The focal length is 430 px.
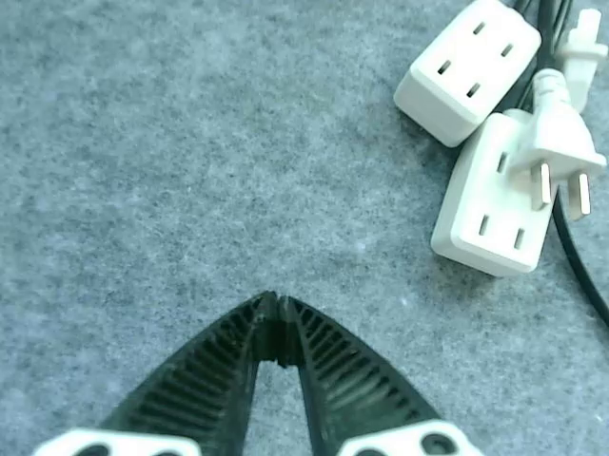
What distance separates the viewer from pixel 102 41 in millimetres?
150

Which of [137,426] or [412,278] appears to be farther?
[412,278]

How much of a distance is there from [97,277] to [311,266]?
0.224 feet

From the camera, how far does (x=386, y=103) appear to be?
0.154 m

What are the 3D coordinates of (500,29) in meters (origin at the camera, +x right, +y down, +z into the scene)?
(0.060, -0.064, 0.139)

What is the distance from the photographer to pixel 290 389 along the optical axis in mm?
135

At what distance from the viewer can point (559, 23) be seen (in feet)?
0.520

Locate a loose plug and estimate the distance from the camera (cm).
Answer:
(561, 133), 12.4 cm

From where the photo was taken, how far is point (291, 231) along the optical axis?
14.4cm

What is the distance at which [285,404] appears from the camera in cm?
13.4

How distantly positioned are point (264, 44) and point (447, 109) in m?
0.069

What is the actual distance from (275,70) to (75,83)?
68 millimetres

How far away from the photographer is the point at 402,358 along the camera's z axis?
0.139 meters

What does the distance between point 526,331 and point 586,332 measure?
0.021 metres

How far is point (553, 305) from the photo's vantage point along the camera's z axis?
0.145 metres

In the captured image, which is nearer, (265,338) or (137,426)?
(137,426)

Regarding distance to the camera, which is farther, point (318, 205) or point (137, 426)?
point (318, 205)

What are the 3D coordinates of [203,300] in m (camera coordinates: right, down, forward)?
(-0.036, 0.023, 0.138)
